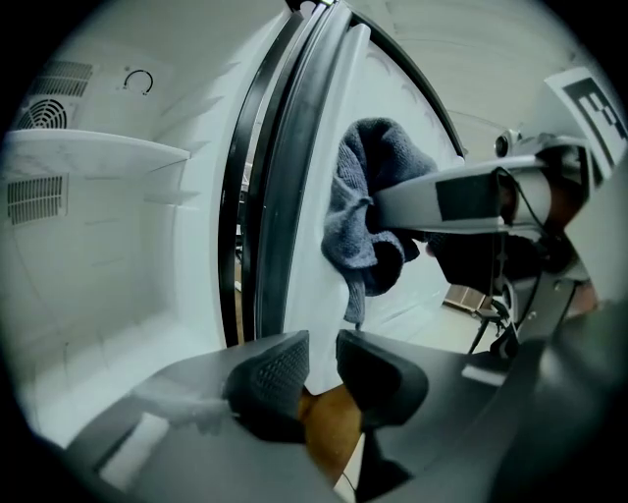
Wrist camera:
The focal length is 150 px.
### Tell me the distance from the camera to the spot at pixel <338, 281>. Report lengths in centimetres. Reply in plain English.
The spot at pixel <338, 281> sits about 8.3 centimeters away.

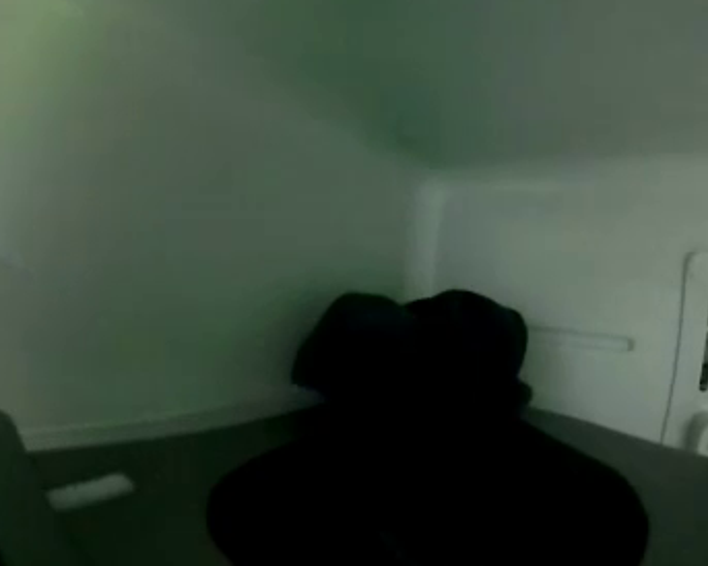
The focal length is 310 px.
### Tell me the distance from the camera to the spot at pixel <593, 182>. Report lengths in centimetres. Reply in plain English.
The spot at pixel <593, 182> sits about 9.3 centimeters away.

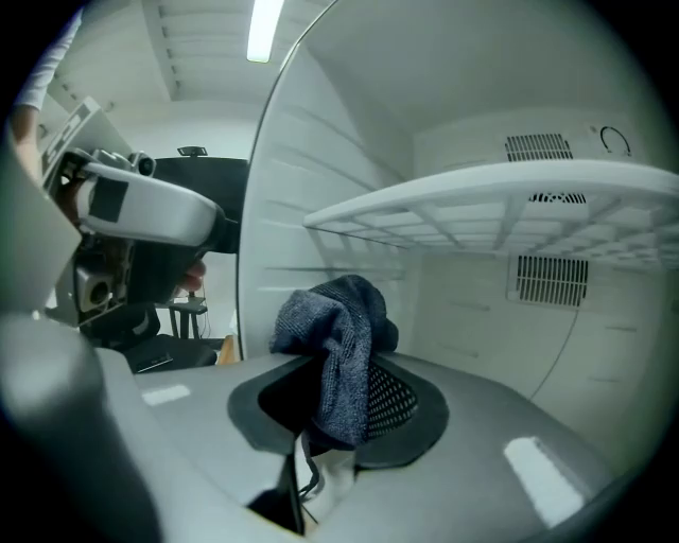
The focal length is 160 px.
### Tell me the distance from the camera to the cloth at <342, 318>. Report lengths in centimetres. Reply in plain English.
The cloth at <342, 318> sits about 9.2 centimeters away.

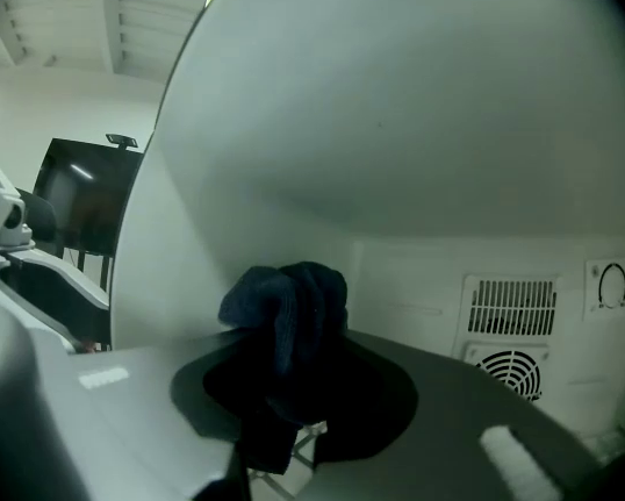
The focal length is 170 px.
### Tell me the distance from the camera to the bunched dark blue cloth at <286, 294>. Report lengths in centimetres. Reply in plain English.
The bunched dark blue cloth at <286, 294> sits about 9.1 centimeters away.

